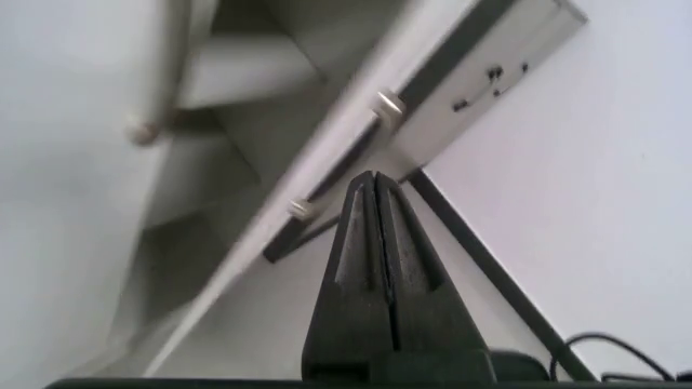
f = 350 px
The distance between the camera and the point at <482, 218> comes out to 44.7 inches.
The distance between the camera and the point at <594, 244> comes out to 38.3 inches.
The distance between the camera and the point at <471, 178> comes out to 43.9 inches.
